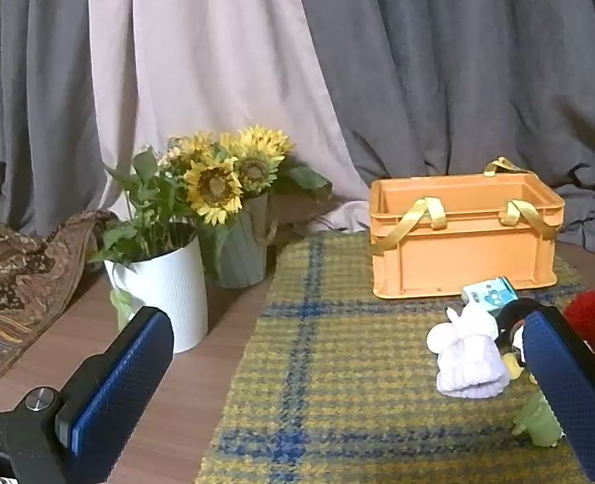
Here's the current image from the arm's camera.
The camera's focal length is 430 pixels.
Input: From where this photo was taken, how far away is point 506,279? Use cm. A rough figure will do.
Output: About 57 cm from the camera.
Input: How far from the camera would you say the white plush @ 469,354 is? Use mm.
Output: It's roughly 406 mm from the lens.
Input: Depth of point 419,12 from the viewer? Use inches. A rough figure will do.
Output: 25 in, roughly.
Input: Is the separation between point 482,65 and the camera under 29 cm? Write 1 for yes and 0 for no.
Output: 0
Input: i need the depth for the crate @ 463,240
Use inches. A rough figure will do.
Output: About 23 in from the camera.
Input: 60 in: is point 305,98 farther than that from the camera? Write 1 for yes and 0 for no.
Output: 0
